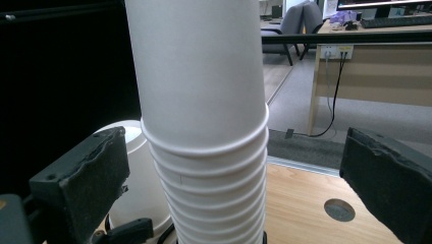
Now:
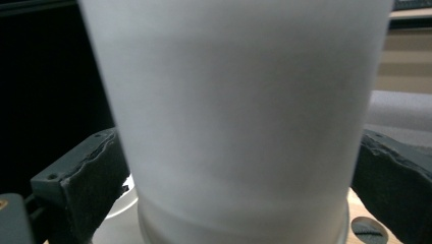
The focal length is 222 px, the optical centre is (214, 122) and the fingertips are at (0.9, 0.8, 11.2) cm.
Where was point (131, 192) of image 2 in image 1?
[142, 135]
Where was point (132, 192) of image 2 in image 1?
[142, 136]
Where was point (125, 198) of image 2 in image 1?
[137, 140]
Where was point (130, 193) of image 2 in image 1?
[141, 136]
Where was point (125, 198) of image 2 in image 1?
[137, 140]
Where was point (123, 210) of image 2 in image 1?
[136, 149]
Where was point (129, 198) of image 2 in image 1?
[141, 139]
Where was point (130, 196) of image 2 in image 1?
[141, 138]
